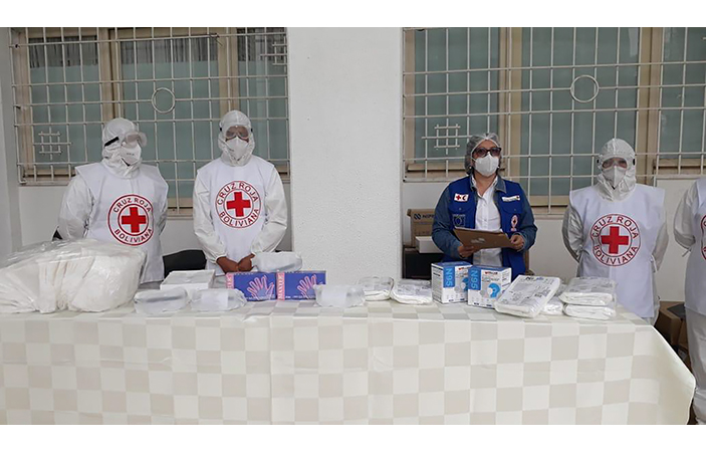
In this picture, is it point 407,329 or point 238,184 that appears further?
point 238,184

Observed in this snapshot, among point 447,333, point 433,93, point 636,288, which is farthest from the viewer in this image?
point 433,93

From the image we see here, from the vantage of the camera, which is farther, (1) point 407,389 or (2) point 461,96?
(2) point 461,96

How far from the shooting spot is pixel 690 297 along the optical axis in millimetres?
2125

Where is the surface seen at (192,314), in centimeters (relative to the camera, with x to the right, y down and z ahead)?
(-44, 25, 147)

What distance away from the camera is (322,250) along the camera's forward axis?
243cm

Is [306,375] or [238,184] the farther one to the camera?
[238,184]

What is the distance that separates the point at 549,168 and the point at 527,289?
2293 millimetres

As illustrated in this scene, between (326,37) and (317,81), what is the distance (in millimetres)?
192

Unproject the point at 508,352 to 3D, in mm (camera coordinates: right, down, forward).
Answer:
(410, 332, 1400)

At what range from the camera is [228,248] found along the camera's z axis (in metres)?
2.39

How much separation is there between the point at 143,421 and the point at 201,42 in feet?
9.63

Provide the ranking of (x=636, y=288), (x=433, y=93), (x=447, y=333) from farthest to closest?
(x=433, y=93)
(x=636, y=288)
(x=447, y=333)

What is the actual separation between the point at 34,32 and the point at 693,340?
14.6ft

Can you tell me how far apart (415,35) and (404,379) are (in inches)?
109

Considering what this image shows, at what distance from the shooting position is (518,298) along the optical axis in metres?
1.46

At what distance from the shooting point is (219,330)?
1.44m

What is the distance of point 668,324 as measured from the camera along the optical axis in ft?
9.09

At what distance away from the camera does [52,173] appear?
12.6ft

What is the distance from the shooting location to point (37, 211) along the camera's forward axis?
388 cm

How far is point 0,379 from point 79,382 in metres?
0.23

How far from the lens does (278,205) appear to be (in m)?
2.40

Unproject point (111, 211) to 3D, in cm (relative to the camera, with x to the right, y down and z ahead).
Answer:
(-107, -6, 236)
